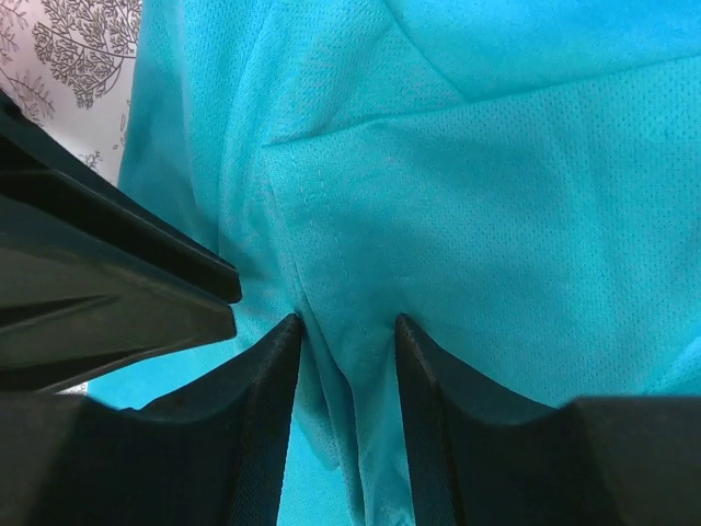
### Measured only along the gripper's pointing direction, how far away from the fingertips is the teal cloth at [478, 169]?
roughly 17 millimetres

### Measure the sideways offset of the teal cloth at [478, 169] from the jaws.
37 millimetres to the right

